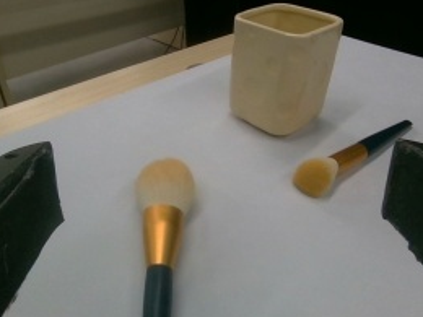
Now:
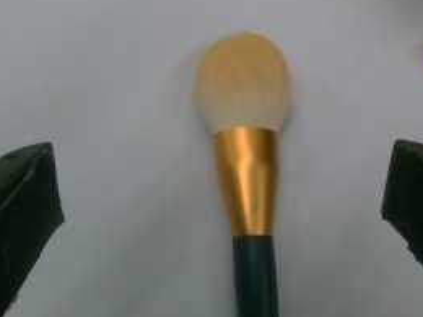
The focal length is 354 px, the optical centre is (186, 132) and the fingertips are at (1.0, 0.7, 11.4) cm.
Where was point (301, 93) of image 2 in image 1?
[207, 198]
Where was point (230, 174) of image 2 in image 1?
[149, 230]
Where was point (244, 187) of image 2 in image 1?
[157, 237]
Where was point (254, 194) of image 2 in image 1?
[163, 241]
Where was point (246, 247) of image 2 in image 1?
[156, 273]
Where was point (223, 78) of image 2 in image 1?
[149, 178]
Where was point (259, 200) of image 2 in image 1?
[166, 244]
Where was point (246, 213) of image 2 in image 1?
[157, 251]
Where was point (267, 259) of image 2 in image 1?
[167, 280]
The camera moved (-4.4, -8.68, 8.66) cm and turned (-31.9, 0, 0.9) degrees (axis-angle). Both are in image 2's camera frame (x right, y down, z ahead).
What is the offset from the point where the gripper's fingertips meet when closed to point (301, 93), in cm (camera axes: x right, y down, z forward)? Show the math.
Match in image 1: (207, 198)
Lens distortion: small
Corrected for the turn = (207, 198) rotated by (31.9, 0, -0.9) degrees = (208, -7)
Shift in y = -7 - 93 = -100 px
Pixels from centre = -7 - 132 = -139 px
Depth = (focal length × move down - pixels from centre × move ahead) / shift = (354 × (-8.68) - (-139) × 8.66) / (-100) = (-3072.72 - (-1203.74)) / (-100) = -1868.98 / (-100) = 18.7 cm
Right of the camera = (x - centre x) × depth / focal length = (301 - 186) × 18.7 / 354 = 6.1 cm
Down from the camera = (y - centre y) × depth / focal length = (93 - 132) × 18.7 / 354 = -2.1 cm
From the fingertips = (right, down, depth) - fingertips = (6.1, -2.1, 18.7) - (1.0, 0.7, 11.4) = (5.1, -2.8, 7.3) cm
Is that point where the fingertips would close? no
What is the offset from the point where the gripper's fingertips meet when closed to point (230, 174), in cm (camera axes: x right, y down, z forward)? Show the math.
Match in image 1: (149, 230)
Lens distortion: small
Corrected for the turn = (149, 230) rotated by (31.9, 0, -0.9) degrees = (149, 28)
Shift in y = 28 - 174 = -146 px
Pixels from centre = 28 - 132 = -104 px
Depth = (focal length × move down - pixels from centre × move ahead) / shift = (354 × (-8.68) - (-104) × 8.66) / (-146) = (-3072.72 - (-900.64)) / (-146) = -2172.08 / (-146) = 14.9 cm
Right of the camera = (x - centre x) × depth / focal length = (230 - 186) × 14.9 / 354 = 1.9 cm
Down from the camera = (y - centre y) × depth / focal length = (174 - 132) × 14.9 / 354 = 1.8 cm
From the fingertips = (right, down, depth) - fingertips = (1.9, 1.8, 14.9) - (1.0, 0.7, 11.4) = (0.9, 1.1, 3.5) cm
Is that point where the fingertips would close? no
